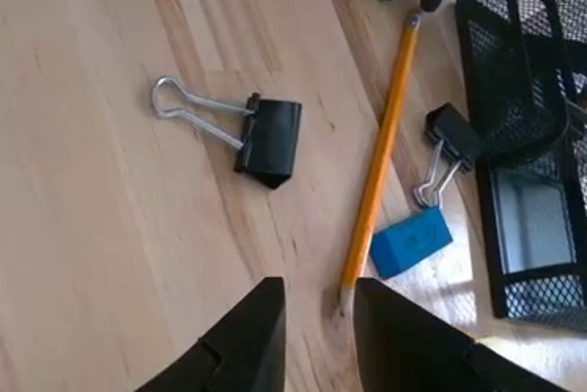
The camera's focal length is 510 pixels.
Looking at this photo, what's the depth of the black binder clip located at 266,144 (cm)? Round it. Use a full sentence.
The camera sees the black binder clip located at 266,144 at a depth of 19 centimetres.

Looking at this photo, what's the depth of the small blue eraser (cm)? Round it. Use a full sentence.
The camera sees the small blue eraser at a depth of 22 centimetres.

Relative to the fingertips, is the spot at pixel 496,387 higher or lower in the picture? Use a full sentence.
In the picture, the spot at pixel 496,387 appears lower than the fingertips.

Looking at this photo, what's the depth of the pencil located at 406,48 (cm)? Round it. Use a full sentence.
The camera sees the pencil located at 406,48 at a depth of 27 centimetres.

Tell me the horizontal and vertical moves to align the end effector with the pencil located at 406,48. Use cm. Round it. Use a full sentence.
To face the pencil located at 406,48 head-on, the hand should translate 6 centimetres right and 4 centimetres up.

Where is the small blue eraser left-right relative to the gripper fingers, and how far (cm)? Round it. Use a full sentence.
The arm's lateral step to align the jaws with the small blue eraser is 4 centimetres right.

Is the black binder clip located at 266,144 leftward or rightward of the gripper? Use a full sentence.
For alignment with the black binder clip located at 266,144, the direction of travel is left.

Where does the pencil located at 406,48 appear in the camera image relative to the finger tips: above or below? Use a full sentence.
In the camera image, the pencil located at 406,48 is above the finger tips.

